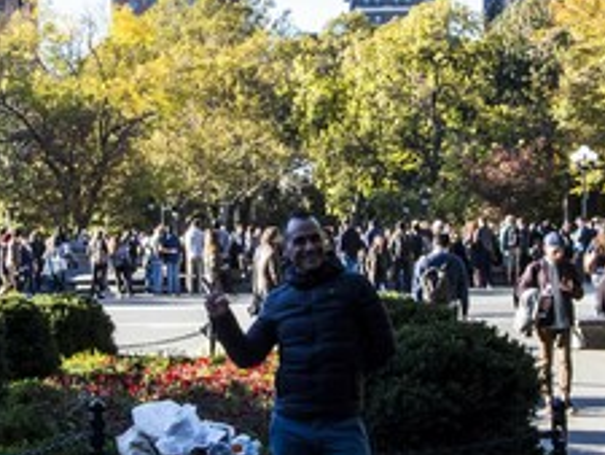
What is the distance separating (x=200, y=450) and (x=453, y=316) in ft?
14.1

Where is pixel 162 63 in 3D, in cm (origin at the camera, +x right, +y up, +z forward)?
(-503, 589, 5096)

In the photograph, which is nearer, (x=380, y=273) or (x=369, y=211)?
(x=380, y=273)

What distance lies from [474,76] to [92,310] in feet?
109

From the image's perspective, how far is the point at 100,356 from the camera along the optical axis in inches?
635

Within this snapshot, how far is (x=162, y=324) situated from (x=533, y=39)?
1270 inches

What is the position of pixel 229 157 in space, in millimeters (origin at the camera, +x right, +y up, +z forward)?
(-2523, 2415, 49117)

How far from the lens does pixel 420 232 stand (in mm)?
36061

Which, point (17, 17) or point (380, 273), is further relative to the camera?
point (17, 17)

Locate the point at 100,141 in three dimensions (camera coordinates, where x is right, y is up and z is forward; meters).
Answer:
(-6.52, 2.78, 45.66)

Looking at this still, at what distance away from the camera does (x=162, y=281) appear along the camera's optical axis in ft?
121

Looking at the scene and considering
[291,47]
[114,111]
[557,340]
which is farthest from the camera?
[291,47]

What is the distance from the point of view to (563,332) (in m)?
14.2

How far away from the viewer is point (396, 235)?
3394 cm

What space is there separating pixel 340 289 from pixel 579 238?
107 feet

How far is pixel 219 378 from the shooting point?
46.8 ft

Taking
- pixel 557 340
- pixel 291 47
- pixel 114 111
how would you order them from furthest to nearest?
pixel 291 47 > pixel 114 111 > pixel 557 340

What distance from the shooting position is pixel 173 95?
50339 mm

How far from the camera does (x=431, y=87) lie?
47.9m

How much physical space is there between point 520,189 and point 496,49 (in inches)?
219

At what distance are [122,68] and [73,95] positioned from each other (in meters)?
4.19

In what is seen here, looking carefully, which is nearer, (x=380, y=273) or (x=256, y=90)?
(x=380, y=273)

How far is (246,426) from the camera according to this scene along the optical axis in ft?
37.2
